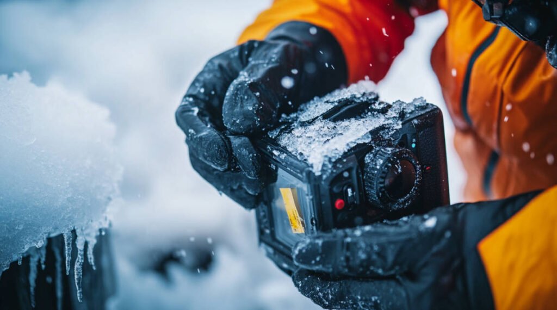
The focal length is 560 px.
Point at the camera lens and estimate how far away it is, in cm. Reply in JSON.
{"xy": [391, 177], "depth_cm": 35.3}
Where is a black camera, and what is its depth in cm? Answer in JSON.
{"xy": [350, 167], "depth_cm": 35.5}
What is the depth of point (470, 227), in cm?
32.5
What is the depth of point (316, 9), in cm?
52.7
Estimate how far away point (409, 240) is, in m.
0.327
